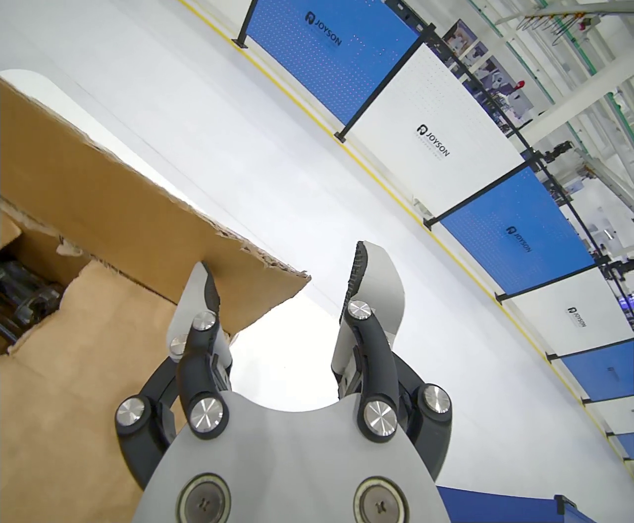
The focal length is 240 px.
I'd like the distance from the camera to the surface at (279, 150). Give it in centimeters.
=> 180.6 cm
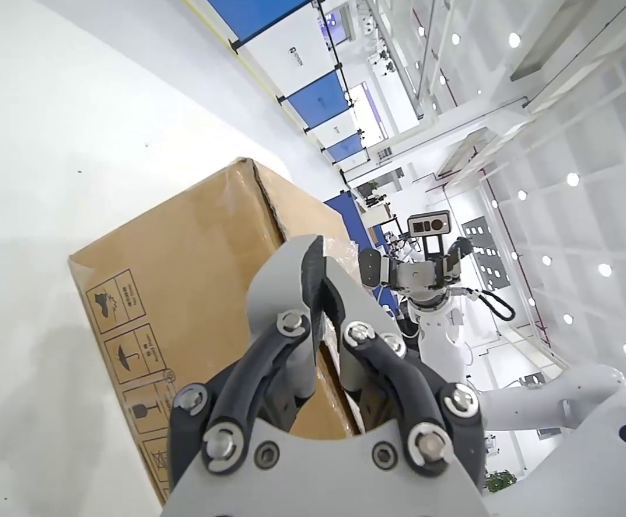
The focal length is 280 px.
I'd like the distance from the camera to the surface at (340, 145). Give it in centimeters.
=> 656.9 cm
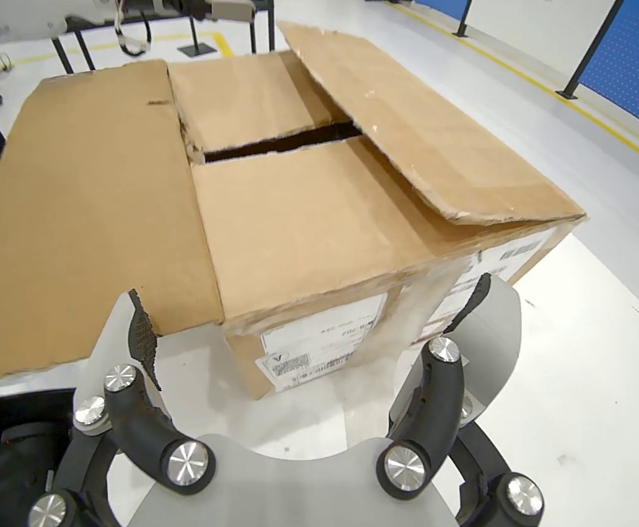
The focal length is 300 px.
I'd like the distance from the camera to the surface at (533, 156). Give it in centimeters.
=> 178.8 cm
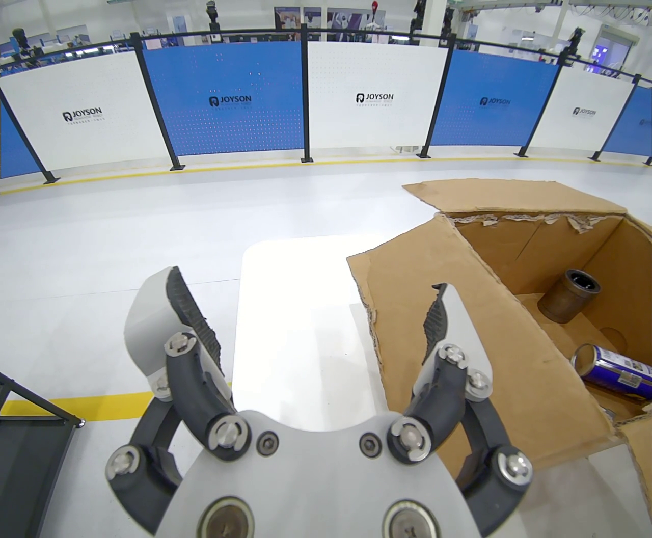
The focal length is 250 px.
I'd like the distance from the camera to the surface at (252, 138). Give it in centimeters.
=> 253.6 cm
